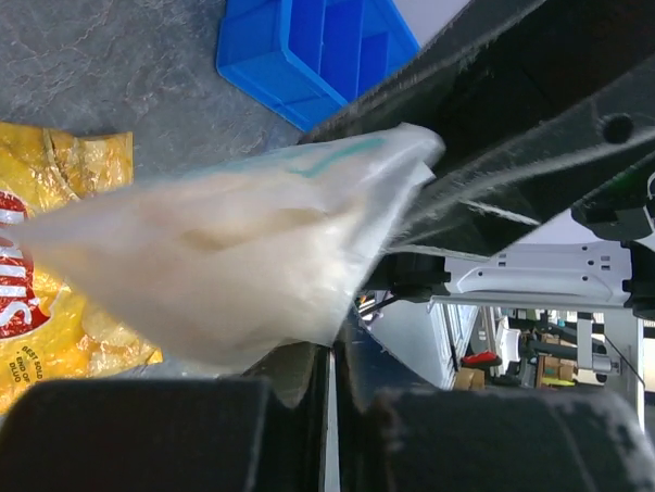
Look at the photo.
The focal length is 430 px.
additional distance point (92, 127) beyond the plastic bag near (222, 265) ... 203 mm
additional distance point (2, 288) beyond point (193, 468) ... 213 mm
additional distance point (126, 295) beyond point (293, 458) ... 50 mm
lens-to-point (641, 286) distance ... 422 mm
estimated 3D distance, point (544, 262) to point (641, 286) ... 93 mm
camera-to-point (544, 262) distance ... 475 mm
